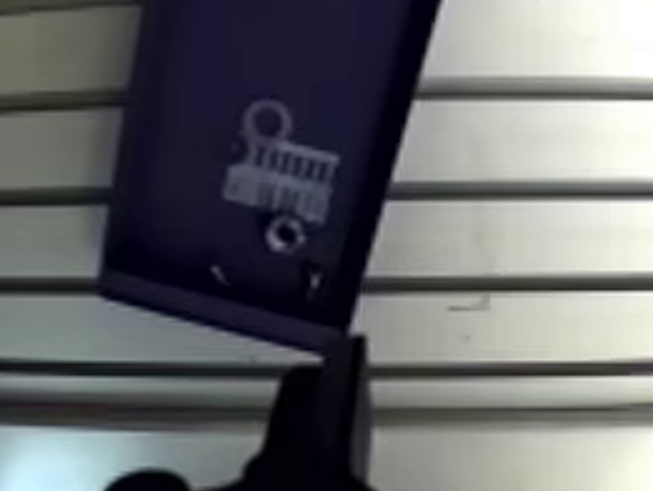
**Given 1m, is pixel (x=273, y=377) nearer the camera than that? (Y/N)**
Y

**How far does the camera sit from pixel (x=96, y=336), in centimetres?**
51.2cm

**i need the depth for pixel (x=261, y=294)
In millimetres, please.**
479mm

